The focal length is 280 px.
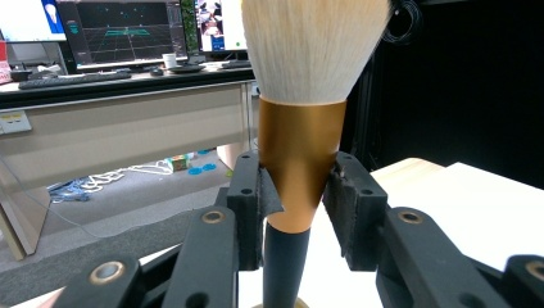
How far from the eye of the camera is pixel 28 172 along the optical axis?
116.8 centimetres

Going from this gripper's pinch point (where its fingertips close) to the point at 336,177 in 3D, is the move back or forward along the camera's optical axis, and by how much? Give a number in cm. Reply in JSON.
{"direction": "back", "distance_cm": 2.2}

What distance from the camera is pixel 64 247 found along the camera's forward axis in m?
1.321

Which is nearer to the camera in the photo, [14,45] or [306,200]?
[306,200]

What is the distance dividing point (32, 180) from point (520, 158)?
1.900m

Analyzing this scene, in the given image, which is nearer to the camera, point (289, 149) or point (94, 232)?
point (289, 149)

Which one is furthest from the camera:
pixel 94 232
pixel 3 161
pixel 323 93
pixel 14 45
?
pixel 14 45

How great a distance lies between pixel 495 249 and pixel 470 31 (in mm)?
977

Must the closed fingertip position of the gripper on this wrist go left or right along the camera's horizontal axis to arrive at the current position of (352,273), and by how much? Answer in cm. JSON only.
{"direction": "right", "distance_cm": 8.3}

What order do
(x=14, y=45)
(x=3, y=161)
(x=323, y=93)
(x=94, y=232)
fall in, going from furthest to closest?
(x=14, y=45), (x=94, y=232), (x=3, y=161), (x=323, y=93)

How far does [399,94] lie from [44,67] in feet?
5.957

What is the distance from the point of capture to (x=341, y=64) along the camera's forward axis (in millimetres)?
80

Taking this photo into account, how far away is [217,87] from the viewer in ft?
4.877

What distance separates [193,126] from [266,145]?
4.847ft

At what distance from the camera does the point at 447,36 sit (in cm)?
108.0

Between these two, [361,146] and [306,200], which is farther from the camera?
[361,146]

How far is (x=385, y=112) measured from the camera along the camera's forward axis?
4.608 ft

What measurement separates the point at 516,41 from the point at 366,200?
1.202m

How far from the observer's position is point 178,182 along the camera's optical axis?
1.892m

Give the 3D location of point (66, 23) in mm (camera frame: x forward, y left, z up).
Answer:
(1347, 1008, 637)

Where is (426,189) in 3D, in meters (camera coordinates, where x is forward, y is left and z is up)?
(0.492, -0.273, -0.062)

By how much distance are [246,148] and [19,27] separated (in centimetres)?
341.4

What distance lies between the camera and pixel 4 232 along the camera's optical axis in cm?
118.0

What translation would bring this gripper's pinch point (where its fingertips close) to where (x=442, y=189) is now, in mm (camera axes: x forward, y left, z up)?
(377, -290, -55)

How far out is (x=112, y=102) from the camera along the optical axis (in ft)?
4.081

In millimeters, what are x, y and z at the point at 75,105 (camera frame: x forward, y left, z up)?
(1175, 841, 206)

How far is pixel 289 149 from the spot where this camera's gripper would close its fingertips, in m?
0.026
